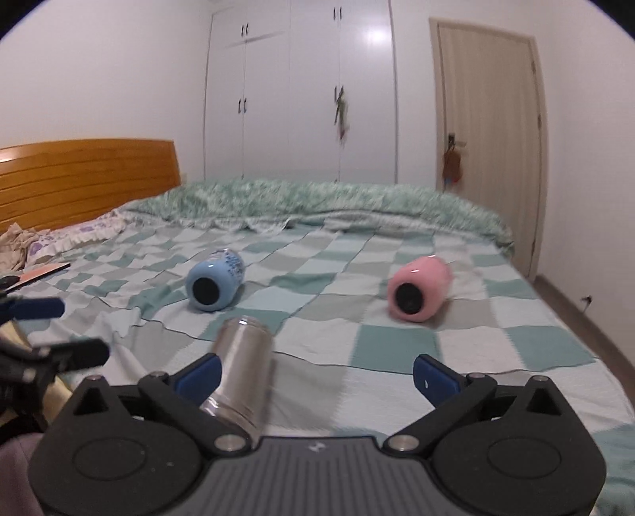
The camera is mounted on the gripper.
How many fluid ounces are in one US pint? 16 fluid ounces
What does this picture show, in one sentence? It shows a bedroom seen from a gripper's camera, with three cylindrical objects lying on a checkered bed.
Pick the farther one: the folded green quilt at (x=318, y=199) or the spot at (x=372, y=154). The spot at (x=372, y=154).
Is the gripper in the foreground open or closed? The gripper is open.
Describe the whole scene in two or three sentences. A bed with a checkered green, grey and white sheet fills most of the view, with a blue, a pink and a metallic cylindrical object lying on it. A green quilt lies along the far side of the bed, and a wooden headboard is at the left. Behind the bed are white cupboards and a light wooden door, while black gripper parts with blue tips appear in the foreground.
